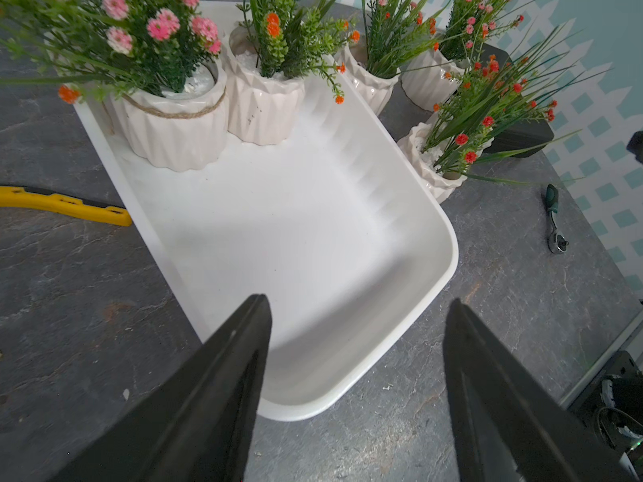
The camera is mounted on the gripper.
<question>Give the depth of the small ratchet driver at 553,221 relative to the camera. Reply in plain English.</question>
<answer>Estimated at 48.0 centimetres.</answer>
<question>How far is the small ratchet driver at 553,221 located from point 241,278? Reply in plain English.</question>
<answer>I'd say 55.8 centimetres.</answer>
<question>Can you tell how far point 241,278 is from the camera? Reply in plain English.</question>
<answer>About 26.5 centimetres from the camera.</answer>
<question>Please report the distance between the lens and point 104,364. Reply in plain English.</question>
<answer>Close to 20.6 centimetres.</answer>
